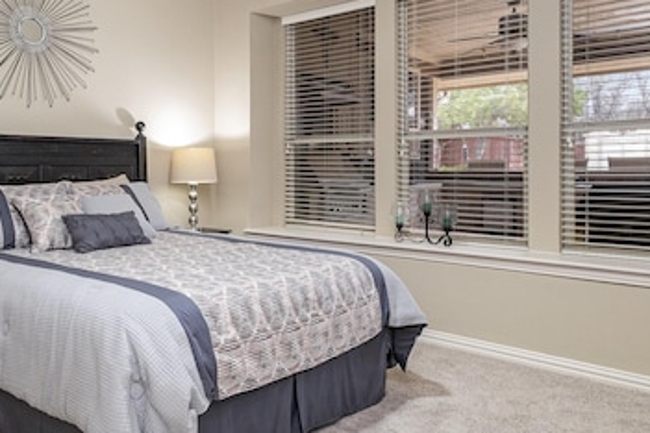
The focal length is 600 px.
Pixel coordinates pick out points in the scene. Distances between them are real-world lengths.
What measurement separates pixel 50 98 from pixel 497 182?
2.96 meters

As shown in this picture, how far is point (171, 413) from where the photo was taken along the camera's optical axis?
1.76 meters

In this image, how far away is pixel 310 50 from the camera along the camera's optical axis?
4.84 metres

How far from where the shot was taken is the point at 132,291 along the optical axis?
2002 millimetres

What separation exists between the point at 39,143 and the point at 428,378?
270 centimetres

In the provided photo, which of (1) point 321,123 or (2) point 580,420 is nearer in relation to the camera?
(2) point 580,420

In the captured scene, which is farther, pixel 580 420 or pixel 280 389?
pixel 580 420

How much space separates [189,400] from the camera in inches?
71.1

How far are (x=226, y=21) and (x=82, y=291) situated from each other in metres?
3.43

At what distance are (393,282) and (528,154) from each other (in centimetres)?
139

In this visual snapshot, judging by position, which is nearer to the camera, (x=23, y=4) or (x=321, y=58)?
(x=23, y=4)

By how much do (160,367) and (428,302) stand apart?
8.14 ft

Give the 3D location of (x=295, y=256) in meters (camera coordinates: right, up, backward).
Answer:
(-0.15, -0.18, -2.82)

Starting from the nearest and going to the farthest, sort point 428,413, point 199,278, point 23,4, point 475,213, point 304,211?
1. point 199,278
2. point 428,413
3. point 23,4
4. point 475,213
5. point 304,211

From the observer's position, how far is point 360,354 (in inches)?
110

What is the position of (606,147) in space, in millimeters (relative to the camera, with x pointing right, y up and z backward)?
(1546, 399, -3571)

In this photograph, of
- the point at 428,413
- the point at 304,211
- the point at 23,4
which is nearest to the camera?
the point at 428,413

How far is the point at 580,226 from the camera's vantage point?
3.71 meters

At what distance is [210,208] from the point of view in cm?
504

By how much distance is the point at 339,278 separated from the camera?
2.66 meters

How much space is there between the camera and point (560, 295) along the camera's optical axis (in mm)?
3504

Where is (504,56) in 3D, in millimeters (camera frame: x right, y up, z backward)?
(1112, 1017, -3903)

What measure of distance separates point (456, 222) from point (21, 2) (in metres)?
3.19
